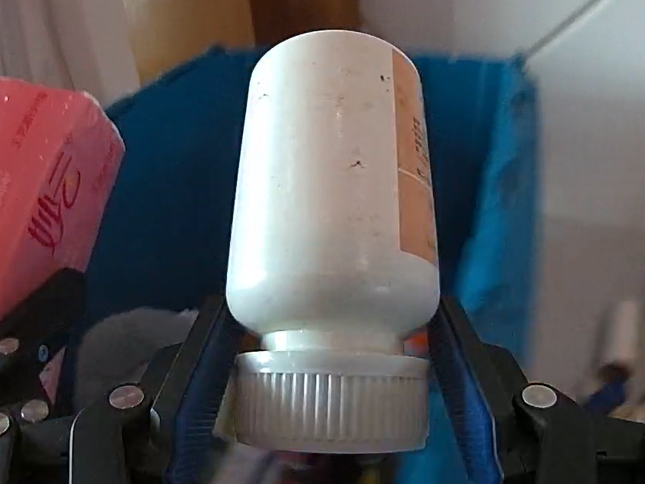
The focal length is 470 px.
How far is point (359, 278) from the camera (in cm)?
9.3
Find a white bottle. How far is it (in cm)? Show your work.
Position in the image: (335, 196)
Edge pixels: (230, 240), (437, 243)
Apparent size = sqrt((437 - 230)^2 + (243 - 240)^2) = 207 px
True size: about 4.7 cm
Distance = focal length * true size / apparent size = 470 * 4.7 / 207 = 10.7 cm
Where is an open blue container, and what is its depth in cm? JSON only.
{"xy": [497, 209], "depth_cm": 24.7}
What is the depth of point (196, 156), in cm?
56.5
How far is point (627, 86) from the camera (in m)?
0.564
